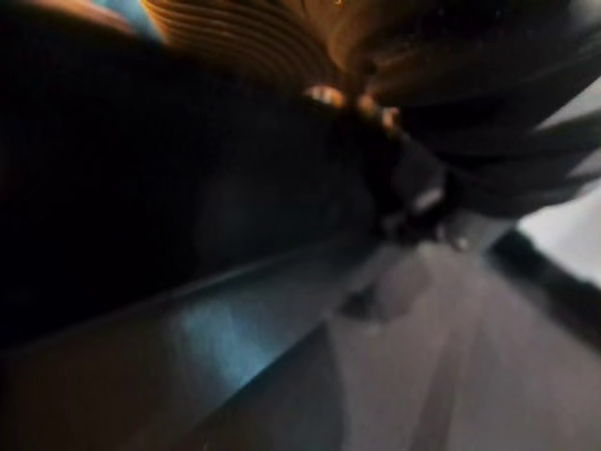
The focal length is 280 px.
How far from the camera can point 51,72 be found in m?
0.034

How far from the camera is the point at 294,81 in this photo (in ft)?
0.215

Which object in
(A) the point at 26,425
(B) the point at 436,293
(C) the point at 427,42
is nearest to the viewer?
(A) the point at 26,425

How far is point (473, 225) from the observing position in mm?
73

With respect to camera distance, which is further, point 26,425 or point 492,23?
point 492,23

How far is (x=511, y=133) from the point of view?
2.84 inches

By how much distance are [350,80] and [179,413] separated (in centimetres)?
8.8

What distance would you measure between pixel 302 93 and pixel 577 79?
0.207ft

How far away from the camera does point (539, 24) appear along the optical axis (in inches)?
2.44

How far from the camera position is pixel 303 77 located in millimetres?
65

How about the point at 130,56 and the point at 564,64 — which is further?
the point at 564,64

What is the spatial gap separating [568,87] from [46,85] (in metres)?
0.104

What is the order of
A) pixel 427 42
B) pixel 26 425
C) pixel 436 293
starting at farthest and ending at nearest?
pixel 436 293 > pixel 427 42 > pixel 26 425

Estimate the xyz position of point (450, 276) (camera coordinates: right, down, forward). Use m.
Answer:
(0.071, 0.022, 0.144)

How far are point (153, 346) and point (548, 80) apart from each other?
128 millimetres

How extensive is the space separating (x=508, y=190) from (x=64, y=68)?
0.275ft

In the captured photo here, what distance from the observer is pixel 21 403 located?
3.5 centimetres

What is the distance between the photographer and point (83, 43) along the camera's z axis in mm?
35

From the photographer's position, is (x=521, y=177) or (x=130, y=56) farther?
(x=521, y=177)

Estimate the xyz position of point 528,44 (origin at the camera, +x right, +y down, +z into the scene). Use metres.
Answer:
(0.048, -0.042, 0.063)

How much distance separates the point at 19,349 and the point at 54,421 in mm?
11

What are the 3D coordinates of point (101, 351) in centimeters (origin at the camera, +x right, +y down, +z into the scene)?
(-3.8, 2.1, 5.1)

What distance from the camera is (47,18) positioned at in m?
0.033
